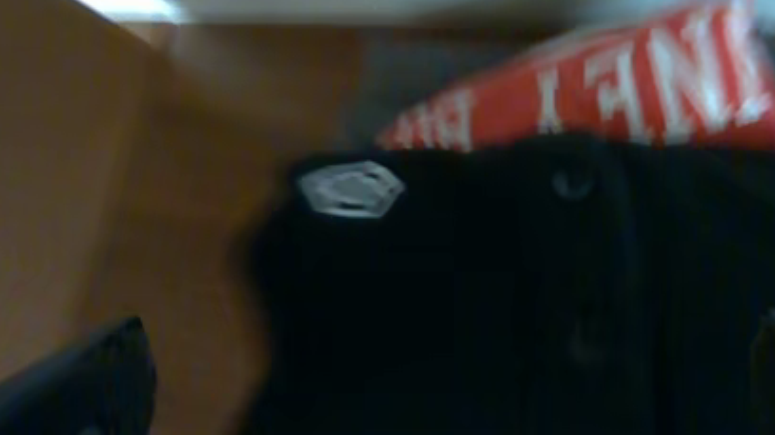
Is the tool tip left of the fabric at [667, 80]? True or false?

True.

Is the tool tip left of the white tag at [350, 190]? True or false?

False.

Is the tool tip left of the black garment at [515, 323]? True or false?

True.

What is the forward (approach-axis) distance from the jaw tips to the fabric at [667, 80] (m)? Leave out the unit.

0.125

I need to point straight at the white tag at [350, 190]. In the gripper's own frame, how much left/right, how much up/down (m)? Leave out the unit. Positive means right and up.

[-0.032, -0.029]

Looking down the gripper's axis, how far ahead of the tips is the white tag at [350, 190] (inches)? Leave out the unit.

3.6

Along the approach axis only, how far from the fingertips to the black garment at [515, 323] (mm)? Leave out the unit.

55

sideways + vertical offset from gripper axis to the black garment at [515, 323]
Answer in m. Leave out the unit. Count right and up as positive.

[0.017, -0.048]

